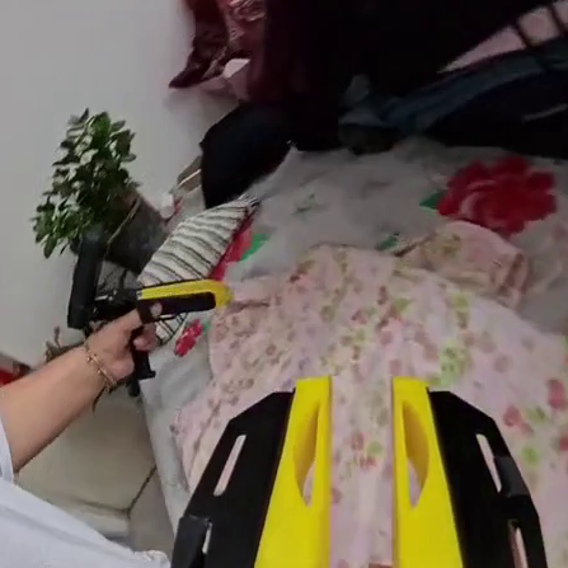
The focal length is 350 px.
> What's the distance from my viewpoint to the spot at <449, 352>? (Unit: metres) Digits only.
0.257
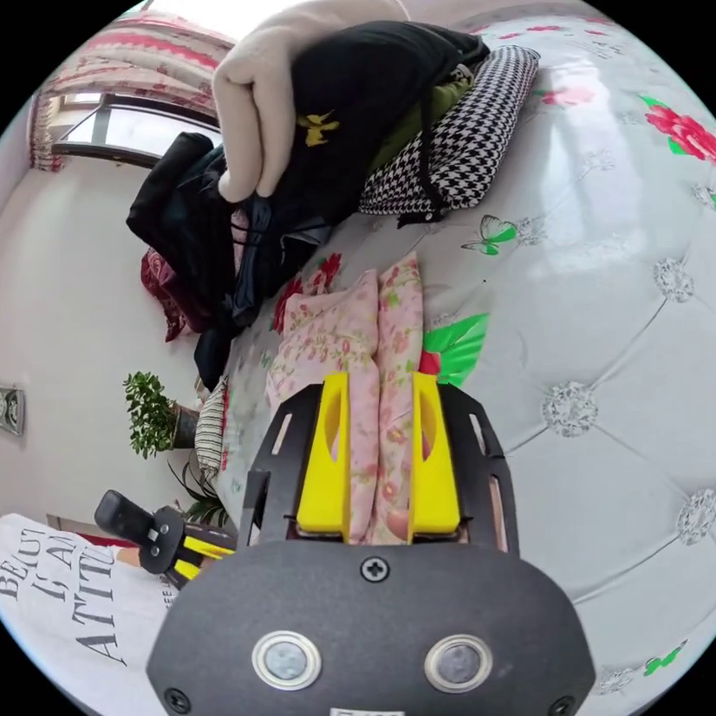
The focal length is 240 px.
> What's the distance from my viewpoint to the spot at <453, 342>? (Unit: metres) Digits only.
0.195
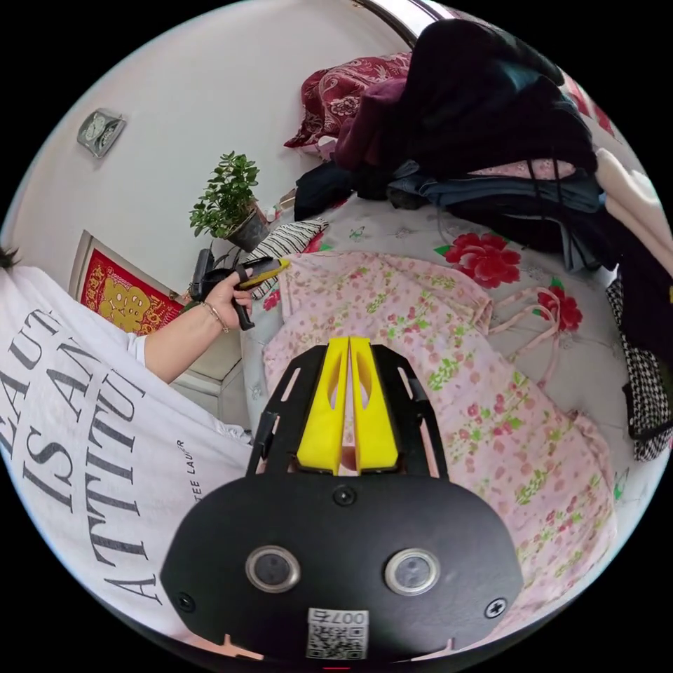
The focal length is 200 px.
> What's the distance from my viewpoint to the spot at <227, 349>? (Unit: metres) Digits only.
1.906
